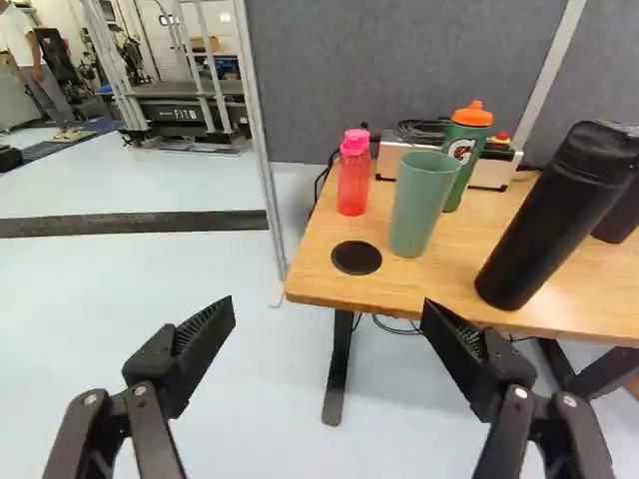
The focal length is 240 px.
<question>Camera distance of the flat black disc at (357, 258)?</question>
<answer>0.433m.</answer>
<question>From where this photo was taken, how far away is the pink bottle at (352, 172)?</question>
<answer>0.478m.</answer>
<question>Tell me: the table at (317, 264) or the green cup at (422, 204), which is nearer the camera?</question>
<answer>The green cup.</answer>
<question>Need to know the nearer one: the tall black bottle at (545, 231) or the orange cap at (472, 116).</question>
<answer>The tall black bottle.</answer>
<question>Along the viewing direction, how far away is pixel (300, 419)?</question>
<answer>0.819m.</answer>
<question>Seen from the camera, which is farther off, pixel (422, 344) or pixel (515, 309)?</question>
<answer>Pixel (422, 344).</answer>
